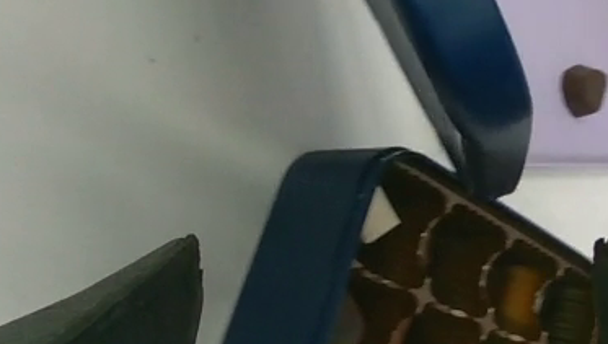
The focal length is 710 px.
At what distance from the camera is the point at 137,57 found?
265mm

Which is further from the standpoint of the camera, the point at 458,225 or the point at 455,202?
the point at 458,225

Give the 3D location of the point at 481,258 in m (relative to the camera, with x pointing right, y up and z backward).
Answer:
(0.081, -0.039, -0.313)

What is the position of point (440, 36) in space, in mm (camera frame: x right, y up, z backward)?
(18, 18, -93)

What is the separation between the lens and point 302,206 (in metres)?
0.278

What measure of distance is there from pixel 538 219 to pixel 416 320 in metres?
0.130

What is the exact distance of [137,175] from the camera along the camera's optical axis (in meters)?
0.265

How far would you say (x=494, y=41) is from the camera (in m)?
0.094

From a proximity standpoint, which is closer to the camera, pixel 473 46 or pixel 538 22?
pixel 473 46

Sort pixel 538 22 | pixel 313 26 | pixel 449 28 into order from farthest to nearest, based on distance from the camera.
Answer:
pixel 538 22
pixel 313 26
pixel 449 28

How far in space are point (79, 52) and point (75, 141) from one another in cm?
3.0

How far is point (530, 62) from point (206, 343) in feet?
0.782

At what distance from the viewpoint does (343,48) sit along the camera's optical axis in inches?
12.50

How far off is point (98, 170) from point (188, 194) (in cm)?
3.5

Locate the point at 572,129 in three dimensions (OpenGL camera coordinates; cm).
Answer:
(16.5, 2.6, -41.5)

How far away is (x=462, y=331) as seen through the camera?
0.301 meters

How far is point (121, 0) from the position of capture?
0.860 ft

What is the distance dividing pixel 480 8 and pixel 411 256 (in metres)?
0.203

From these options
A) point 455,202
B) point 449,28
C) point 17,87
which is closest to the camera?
point 449,28

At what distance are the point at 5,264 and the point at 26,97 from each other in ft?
0.180

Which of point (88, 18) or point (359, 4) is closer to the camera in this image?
point (88, 18)

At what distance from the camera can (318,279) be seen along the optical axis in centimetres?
25.1

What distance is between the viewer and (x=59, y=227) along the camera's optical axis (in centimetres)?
25.1
